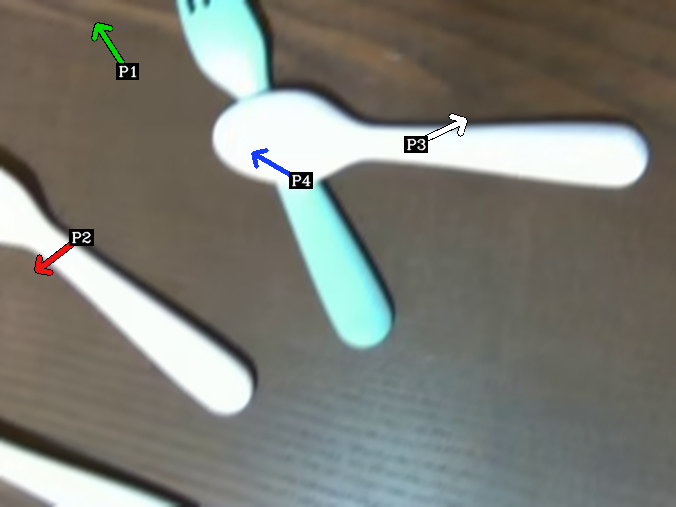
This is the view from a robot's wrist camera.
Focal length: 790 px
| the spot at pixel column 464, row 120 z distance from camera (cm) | 29.5 |
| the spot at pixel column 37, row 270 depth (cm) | 32.8 |
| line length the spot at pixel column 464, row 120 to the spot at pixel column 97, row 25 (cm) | 14.4 |
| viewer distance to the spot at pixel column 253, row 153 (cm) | 30.5 |
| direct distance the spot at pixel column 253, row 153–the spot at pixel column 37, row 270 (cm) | 9.9 |
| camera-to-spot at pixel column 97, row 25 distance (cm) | 32.2 |
